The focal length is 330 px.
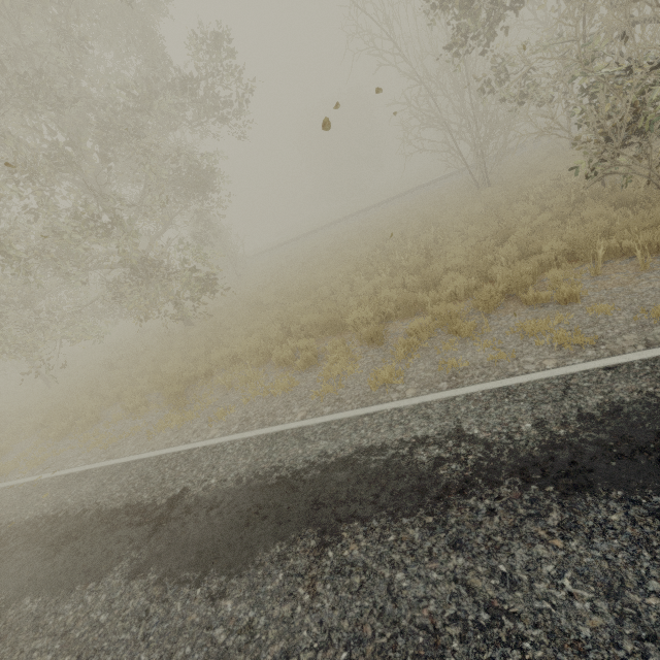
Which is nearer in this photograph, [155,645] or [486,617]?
[486,617]

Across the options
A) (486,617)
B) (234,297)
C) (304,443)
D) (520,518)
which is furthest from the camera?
(234,297)

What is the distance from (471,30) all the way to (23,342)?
56.0ft

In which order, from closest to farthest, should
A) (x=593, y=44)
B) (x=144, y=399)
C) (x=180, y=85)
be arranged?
(x=593, y=44)
(x=144, y=399)
(x=180, y=85)

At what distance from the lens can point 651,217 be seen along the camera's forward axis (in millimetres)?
7301

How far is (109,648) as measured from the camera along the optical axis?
3217 millimetres

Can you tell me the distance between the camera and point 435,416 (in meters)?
4.40

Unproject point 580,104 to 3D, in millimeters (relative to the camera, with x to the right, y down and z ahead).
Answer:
(6471, -5831, 8539)

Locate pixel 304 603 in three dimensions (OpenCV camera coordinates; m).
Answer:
(-0.22, 2.40, 2.89)

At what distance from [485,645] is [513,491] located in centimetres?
124

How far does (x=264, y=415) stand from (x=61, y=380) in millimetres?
15321

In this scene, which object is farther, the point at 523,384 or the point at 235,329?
the point at 235,329

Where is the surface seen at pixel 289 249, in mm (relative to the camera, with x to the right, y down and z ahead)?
(-3445, -6846, 27906)

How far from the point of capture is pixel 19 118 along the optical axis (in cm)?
944

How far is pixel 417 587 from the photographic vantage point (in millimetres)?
2668

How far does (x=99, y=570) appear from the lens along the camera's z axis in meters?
4.18

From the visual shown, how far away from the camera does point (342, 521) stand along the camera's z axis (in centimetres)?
348

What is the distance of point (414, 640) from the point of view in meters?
2.38

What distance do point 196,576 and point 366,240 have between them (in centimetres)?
1674

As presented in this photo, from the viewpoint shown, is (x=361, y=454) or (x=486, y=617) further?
(x=361, y=454)

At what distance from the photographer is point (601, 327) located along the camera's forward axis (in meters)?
4.95

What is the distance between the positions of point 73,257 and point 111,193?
4.18m
